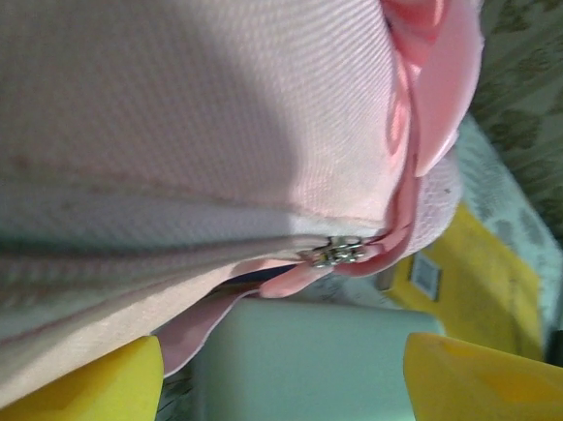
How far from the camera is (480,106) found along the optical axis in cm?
59.1

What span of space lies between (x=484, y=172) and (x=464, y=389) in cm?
50.2

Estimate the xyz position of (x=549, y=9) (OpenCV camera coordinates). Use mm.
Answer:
(349, -262, 493)

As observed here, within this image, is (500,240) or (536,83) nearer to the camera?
(500,240)

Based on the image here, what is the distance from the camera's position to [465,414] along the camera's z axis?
0.066 m

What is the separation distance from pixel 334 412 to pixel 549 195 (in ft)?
1.859

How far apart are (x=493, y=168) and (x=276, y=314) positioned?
45.8cm

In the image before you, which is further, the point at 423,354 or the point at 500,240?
the point at 500,240

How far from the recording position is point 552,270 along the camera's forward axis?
0.508 metres

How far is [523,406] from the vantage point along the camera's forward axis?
60mm

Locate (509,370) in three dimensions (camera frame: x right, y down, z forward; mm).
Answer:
(44, 31, 72)

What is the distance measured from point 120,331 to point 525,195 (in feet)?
2.226

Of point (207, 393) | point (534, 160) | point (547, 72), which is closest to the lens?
point (207, 393)

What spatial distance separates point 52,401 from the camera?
0.062m

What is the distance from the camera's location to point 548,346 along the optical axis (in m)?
0.414

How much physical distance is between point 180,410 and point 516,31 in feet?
2.013

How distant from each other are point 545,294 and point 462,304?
0.703 feet

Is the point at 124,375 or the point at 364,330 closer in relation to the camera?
the point at 124,375

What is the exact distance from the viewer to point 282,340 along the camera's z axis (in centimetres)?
18.7

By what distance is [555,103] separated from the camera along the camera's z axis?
1.738 feet

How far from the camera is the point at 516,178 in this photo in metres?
0.600

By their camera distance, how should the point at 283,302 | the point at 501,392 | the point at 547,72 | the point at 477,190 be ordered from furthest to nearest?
the point at 547,72 → the point at 477,190 → the point at 283,302 → the point at 501,392

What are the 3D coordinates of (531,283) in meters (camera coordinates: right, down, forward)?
(0.280, 0.082, 0.422)
